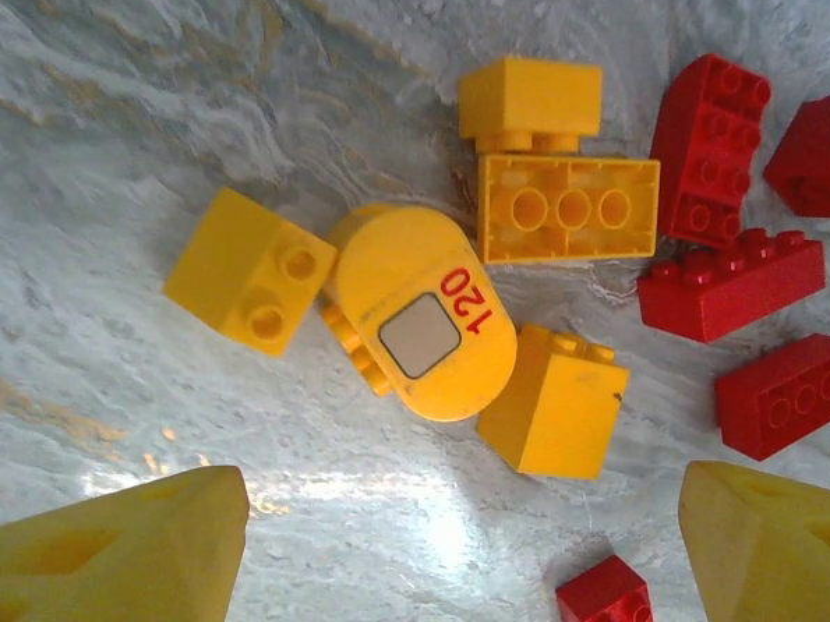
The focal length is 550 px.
> Would a sideways shift to the camera's left take the gripper away from or toward the red lego at pixel 786,395?
[A] away from
[B] toward
A
> If the arm must grab whichever item is horizontally nearer the left edge of the image, which does it take, the orange-yellow brick at pixel 249,274 or the red lego at pixel 786,395?
[A] the red lego
[B] the orange-yellow brick
B
> Would a stick that only spans the distance from the camera to the red lego at pixel 786,395 be long enough to touch the orange-yellow brick at pixel 249,274 from the camera?
[A] yes
[B] no
A
> Were the photo printed and hung upside down on a wall, which of the orange-yellow lego at pixel 550,420 or the orange-yellow brick at pixel 249,274 would be seen nearer the floor?
[A] the orange-yellow brick
[B] the orange-yellow lego
A
> To push the orange-yellow brick at pixel 249,274 off the nearer of the photo's left and right edges, which side of it do I poke, right or left?
[A] left
[B] right
B
> Is more or less of the orange-yellow lego at pixel 550,420 found on the photo's left half than on its right half?
[A] more
[B] less
B
